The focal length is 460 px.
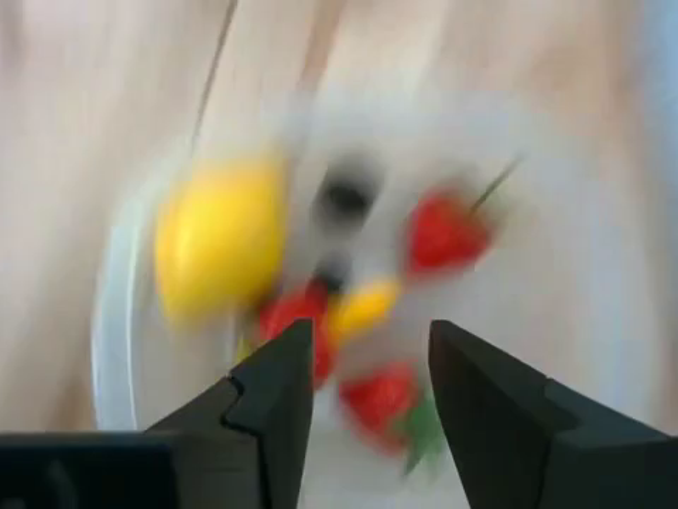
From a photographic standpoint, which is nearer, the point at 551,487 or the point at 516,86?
the point at 551,487

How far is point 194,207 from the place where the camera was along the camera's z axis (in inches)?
4.87

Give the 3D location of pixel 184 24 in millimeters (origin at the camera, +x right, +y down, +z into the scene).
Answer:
(-56, -82, 163)

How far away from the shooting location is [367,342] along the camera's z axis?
173 mm

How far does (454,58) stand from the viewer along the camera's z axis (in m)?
0.177

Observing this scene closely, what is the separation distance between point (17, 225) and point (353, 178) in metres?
0.125

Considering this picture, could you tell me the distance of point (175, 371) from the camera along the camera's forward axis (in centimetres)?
17.0

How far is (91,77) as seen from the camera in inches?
6.40

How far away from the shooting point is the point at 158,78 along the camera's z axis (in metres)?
0.164

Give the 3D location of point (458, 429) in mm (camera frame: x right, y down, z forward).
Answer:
(23, 33, 88)

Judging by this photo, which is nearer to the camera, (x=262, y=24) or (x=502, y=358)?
(x=502, y=358)

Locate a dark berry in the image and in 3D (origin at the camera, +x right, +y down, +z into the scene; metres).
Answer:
(349, 191), at (0.004, -0.023, 0.172)

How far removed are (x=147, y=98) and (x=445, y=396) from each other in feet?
0.472

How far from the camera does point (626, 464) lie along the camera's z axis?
0.045 metres

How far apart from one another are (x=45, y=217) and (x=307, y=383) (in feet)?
0.433

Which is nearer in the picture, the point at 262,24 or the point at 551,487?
the point at 551,487

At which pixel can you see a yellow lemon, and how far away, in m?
(222,242), 0.125 m

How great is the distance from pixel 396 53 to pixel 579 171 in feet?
0.283

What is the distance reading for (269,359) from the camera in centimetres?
8.1
